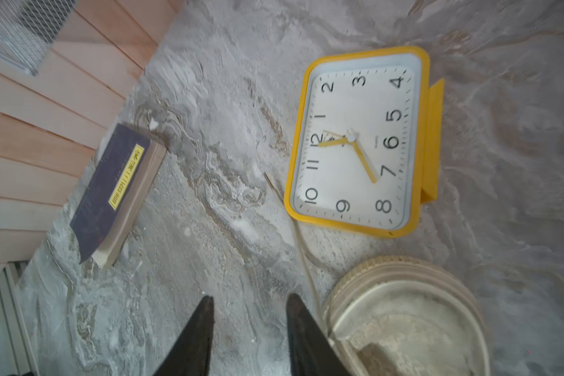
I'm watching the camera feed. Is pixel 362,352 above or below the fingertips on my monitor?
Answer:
Below.
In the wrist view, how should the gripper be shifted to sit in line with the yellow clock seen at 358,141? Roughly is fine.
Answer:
89 mm to the right and 40 mm up.
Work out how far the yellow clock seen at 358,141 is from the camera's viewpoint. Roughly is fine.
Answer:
181 mm.
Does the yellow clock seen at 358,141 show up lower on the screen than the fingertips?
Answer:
No.
